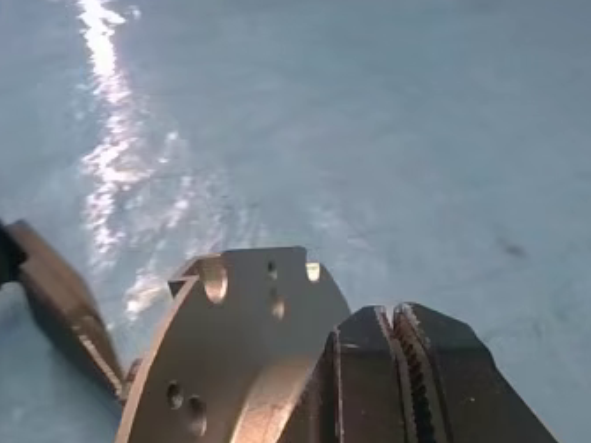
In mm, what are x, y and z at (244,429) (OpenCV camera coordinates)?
(-8, 32, 104)

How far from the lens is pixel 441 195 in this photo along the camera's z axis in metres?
0.29

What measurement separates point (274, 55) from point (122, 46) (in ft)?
0.31

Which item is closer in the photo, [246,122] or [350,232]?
[350,232]

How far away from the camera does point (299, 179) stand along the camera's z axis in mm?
310

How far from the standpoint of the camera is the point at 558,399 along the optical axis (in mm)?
213

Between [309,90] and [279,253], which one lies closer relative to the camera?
[279,253]

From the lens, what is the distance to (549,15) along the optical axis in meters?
0.43

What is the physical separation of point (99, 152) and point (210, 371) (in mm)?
253

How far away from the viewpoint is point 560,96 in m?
0.35

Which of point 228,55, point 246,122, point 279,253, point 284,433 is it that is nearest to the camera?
point 284,433

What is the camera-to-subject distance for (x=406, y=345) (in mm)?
87

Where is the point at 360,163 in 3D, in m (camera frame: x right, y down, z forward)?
(0.030, -0.026, 0.316)

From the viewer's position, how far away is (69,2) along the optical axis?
1.603 ft

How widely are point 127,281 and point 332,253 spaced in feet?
0.26

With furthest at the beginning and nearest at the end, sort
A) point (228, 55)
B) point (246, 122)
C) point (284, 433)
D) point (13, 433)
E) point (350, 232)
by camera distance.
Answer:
point (228, 55), point (246, 122), point (350, 232), point (13, 433), point (284, 433)

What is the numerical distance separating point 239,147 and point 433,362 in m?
0.26

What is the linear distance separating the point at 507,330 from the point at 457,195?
0.248 ft

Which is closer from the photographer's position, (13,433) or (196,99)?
(13,433)

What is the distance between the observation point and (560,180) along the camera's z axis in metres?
0.30

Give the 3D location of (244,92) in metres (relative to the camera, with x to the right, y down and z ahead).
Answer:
(-0.027, -0.068, 0.373)

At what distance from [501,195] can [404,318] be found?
0.21 metres

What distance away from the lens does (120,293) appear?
263 millimetres
